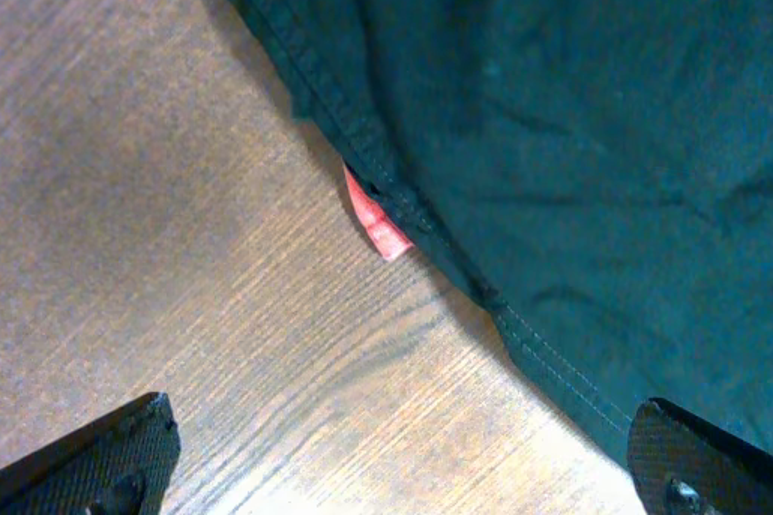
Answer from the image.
State the lateral offset of the black garment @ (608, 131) with respect to the gripper tips. [cm] Leave out the unit. Count right as positive. Answer: +8.5
How much up or down, in tool terms, separates the jaws' aim from the black garment, in cm? Leave out the unit. Positive means up. Answer: +2.9
Question for the scene: gripper goes 10 cm ahead in its facing direction — is the black garment still beyond it? Return a boolean. Answer: true
